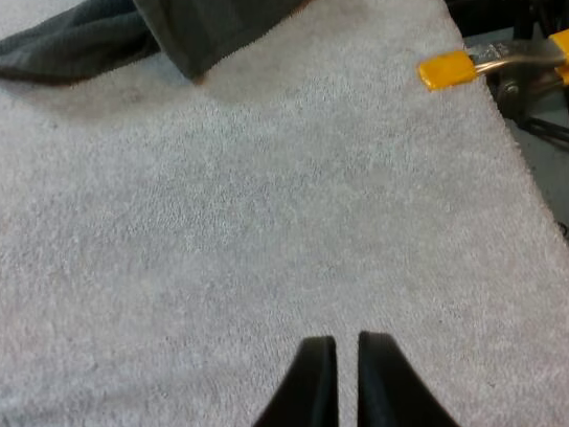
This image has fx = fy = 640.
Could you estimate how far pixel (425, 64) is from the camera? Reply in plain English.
Pixel (425, 64) appears at a camera distance of 43.3 cm.
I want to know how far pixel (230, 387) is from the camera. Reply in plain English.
The camera sees pixel (230, 387) at a depth of 33.8 cm.
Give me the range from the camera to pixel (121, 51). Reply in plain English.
From the viewpoint of this photo, pixel (121, 51) is 48.1 cm away.
